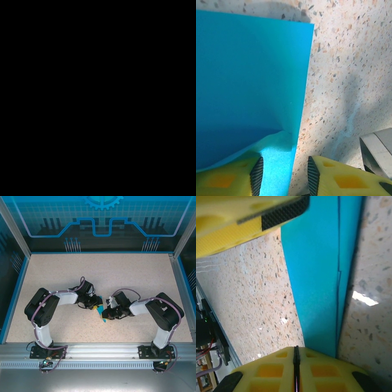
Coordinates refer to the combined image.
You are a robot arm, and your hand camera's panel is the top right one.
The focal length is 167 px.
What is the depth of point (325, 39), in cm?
8.9
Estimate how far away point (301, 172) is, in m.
0.134
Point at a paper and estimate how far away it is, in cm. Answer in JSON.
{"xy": [222, 81], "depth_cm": 5.9}
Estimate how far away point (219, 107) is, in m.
0.062
